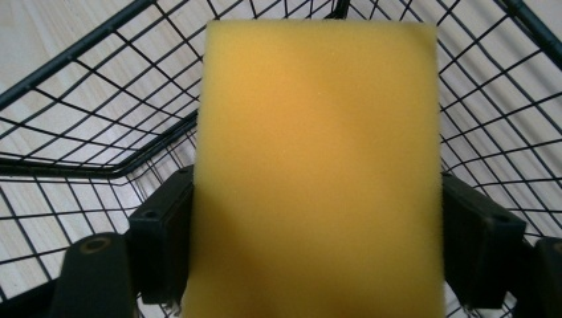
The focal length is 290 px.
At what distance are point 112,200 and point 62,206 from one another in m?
0.027

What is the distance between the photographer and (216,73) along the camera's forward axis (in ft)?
0.259

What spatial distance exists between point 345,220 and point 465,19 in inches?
5.69

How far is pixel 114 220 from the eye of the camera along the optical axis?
0.486 feet

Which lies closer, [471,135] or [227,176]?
[227,176]

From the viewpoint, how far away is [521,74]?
14.7 centimetres

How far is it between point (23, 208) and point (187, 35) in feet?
0.417

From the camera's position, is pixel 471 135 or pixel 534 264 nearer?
pixel 534 264

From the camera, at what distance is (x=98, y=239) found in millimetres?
64

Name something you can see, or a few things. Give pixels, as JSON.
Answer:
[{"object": "yellow sponge", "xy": [318, 172]}]

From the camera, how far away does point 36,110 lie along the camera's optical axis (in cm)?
15.6

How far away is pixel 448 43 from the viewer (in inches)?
5.92

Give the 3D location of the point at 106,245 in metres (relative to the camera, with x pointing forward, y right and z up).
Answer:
(0.062, -0.037, -0.019)

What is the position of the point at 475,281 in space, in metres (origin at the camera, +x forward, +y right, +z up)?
(0.067, 0.046, -0.029)

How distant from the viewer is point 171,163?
15.0cm

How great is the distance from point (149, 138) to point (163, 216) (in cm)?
10.0

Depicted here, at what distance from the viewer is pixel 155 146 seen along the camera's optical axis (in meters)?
0.150

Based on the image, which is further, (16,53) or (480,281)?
(16,53)
